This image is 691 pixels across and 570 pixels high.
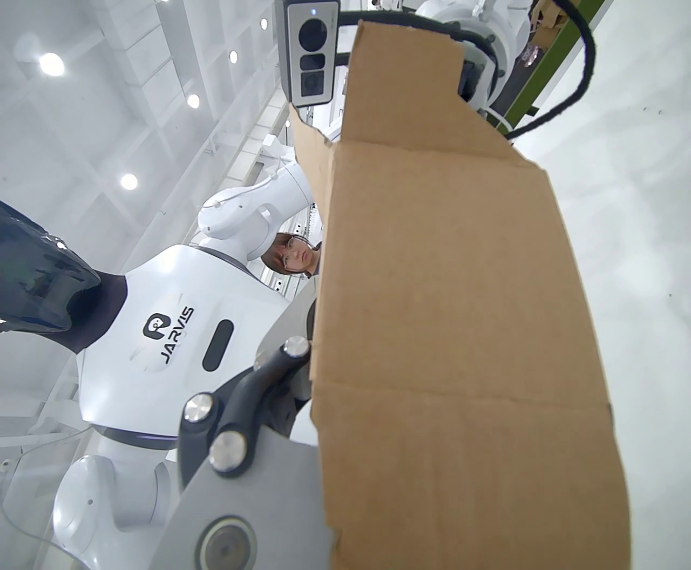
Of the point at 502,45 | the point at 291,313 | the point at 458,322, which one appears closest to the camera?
the point at 458,322

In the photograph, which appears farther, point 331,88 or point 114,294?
point 114,294

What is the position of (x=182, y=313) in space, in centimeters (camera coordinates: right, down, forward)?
(-20.0, 5.7, 32.5)

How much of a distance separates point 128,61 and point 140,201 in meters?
2.026

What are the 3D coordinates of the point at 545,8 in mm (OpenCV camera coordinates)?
(535, -670, 577)

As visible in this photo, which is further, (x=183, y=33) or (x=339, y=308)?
(x=183, y=33)

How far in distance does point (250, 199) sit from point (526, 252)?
1.541 ft

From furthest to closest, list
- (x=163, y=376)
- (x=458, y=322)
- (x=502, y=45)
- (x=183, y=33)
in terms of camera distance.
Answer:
1. (x=183, y=33)
2. (x=163, y=376)
3. (x=502, y=45)
4. (x=458, y=322)

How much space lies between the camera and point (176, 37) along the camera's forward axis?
3823 millimetres

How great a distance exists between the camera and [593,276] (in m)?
0.290

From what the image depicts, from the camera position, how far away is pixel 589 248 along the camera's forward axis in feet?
0.991

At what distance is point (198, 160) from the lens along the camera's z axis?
4.775 m

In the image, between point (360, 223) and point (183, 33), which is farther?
point (183, 33)

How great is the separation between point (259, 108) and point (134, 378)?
6951mm

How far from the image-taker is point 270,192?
0.461 metres

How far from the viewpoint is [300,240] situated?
1.116 meters

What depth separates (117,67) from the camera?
3.387m

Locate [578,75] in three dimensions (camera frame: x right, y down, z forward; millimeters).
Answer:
(363, -290, 346)

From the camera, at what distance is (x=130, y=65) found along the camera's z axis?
11.291ft

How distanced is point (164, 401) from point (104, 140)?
5036 mm

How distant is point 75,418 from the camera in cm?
328.0

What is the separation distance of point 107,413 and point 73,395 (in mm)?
5082

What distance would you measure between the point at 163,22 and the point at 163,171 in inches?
90.26
